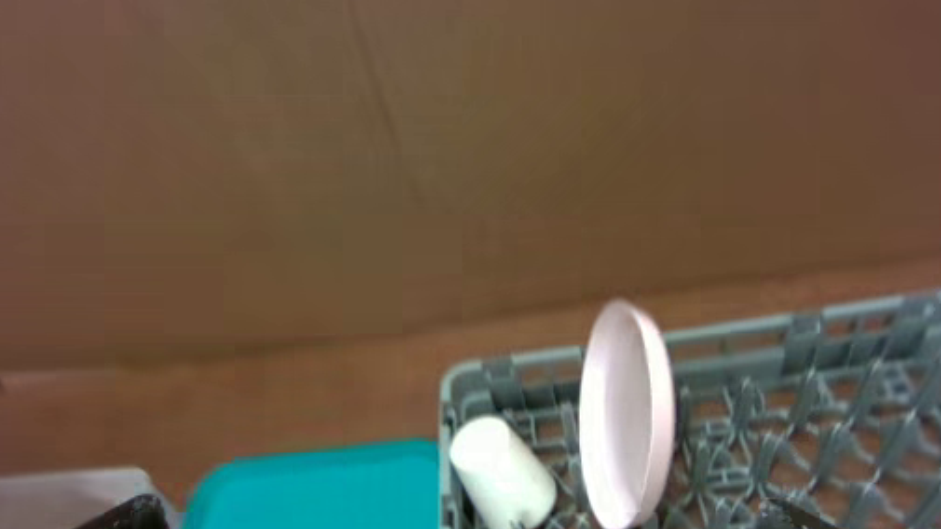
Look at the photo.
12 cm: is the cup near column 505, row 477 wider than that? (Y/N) N.
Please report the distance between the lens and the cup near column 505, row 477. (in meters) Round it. 0.50 m.
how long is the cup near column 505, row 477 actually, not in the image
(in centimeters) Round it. 10 cm.
